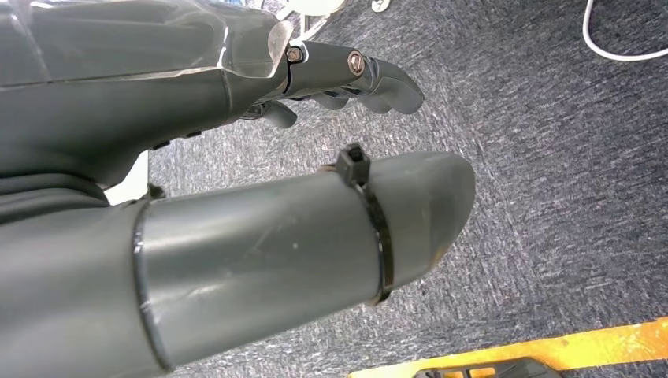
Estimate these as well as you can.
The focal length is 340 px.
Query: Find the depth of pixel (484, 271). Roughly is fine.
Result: 57 cm
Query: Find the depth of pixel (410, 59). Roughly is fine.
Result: 73 cm
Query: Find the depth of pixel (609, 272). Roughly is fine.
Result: 48 cm
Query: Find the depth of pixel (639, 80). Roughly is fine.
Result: 51 cm
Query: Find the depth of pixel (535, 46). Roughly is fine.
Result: 60 cm
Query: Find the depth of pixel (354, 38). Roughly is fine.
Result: 83 cm
